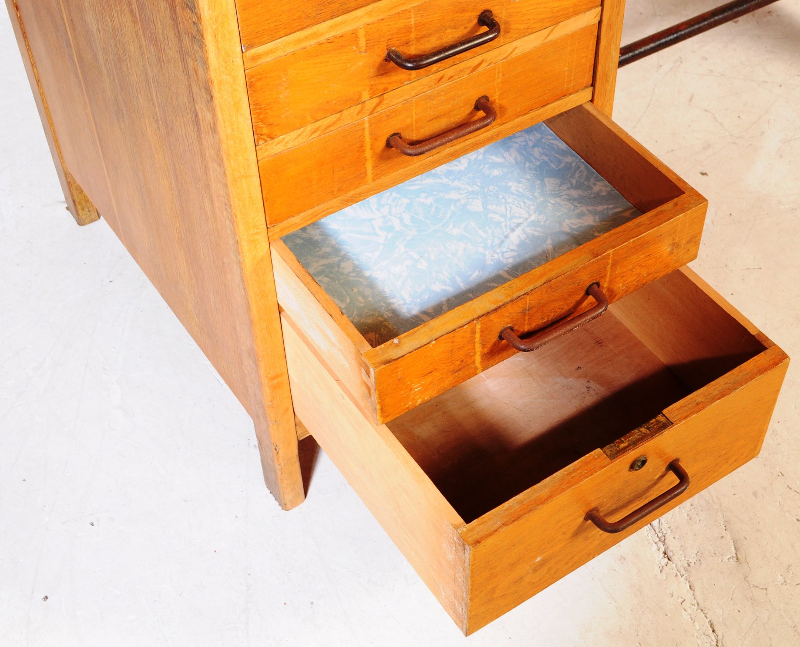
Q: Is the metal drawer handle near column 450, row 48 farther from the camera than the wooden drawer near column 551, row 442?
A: no
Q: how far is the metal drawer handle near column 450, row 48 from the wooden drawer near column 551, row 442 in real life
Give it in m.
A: approximately 0.49 m
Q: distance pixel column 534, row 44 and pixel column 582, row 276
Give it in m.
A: approximately 0.24 m
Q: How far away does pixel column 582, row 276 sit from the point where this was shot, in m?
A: approximately 1.51 m
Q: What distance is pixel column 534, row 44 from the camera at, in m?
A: approximately 1.57 m
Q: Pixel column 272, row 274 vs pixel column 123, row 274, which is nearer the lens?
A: pixel column 272, row 274
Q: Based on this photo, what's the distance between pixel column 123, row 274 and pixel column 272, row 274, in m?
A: approximately 0.60 m
